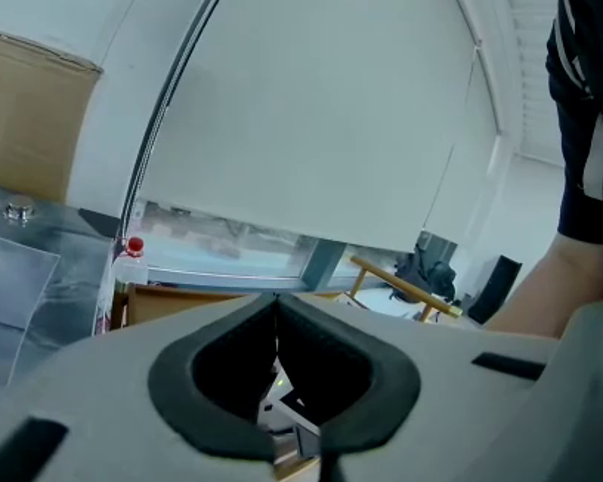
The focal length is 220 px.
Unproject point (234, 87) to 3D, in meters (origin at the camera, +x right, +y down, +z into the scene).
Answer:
(-0.171, -0.393, 0.470)

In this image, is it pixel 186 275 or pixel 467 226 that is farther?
pixel 467 226

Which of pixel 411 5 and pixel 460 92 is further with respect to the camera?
pixel 460 92

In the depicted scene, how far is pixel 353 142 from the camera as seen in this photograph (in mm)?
806

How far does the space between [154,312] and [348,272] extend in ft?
4.421

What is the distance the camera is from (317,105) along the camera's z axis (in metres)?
0.639

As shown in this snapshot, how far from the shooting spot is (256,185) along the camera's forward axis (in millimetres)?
646

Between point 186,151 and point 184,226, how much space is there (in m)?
0.387

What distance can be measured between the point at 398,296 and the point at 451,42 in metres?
1.880

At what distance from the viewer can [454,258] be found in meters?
2.710

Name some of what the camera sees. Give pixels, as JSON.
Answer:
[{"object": "cardboard box", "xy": [24, 107]}]

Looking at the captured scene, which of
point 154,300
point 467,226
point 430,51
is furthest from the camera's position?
point 467,226

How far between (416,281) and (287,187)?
1451 millimetres

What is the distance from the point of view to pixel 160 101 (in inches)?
15.35

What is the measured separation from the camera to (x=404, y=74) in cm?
82.7

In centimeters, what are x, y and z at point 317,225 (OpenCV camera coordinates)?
(6.1, -5.9, 87.3)

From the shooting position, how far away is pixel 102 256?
0.192 meters

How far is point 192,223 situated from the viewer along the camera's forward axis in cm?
80.3
